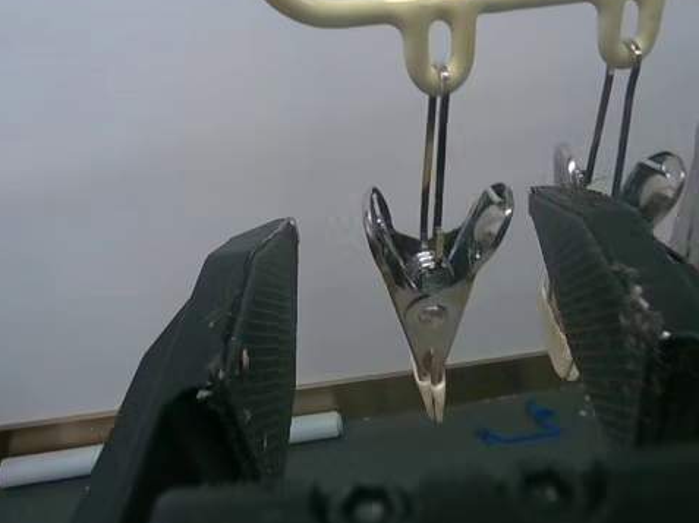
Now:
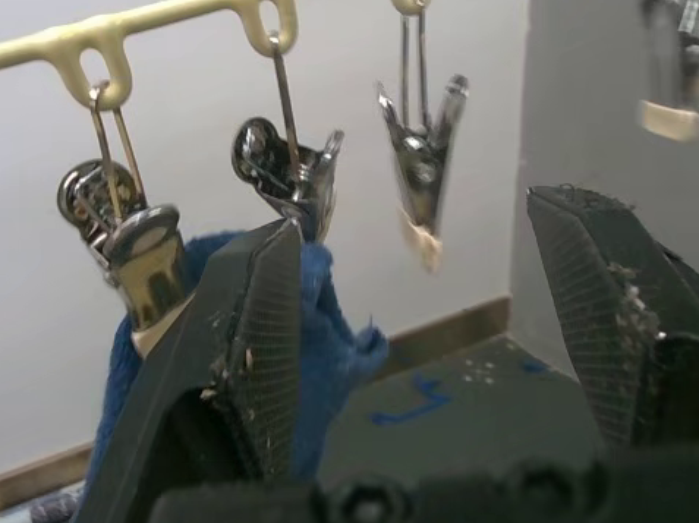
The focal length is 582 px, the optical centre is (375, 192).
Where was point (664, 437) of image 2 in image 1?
on the gripper
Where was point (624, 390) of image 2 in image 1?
on the gripper
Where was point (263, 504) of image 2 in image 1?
on the gripper
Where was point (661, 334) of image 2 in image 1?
on the gripper
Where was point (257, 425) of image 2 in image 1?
on the gripper
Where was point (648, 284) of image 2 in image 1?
on the gripper
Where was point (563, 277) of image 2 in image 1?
on the gripper
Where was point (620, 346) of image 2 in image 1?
on the gripper
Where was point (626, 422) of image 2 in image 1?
on the gripper
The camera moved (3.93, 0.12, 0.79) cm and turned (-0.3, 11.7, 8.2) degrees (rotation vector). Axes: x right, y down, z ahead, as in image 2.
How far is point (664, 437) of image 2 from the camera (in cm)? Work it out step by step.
Match in image 1: it moves with the camera, so can't triangulate
Estimated depth ≈ 6.7 cm
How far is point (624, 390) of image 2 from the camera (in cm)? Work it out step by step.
Match in image 1: it moves with the camera, so can't triangulate
Estimated depth ≈ 7.0 cm
